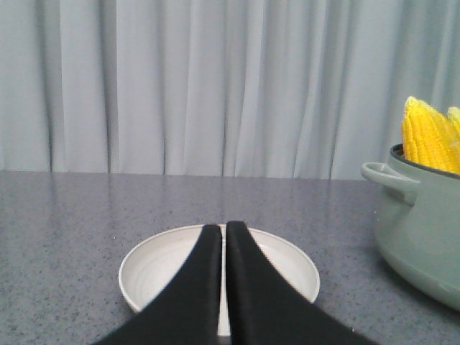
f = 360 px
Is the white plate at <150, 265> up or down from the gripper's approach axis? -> Down
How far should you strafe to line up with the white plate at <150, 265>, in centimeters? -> Left 7.4 cm
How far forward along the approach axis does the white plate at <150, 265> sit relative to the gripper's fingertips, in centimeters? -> Approximately 21.7 cm
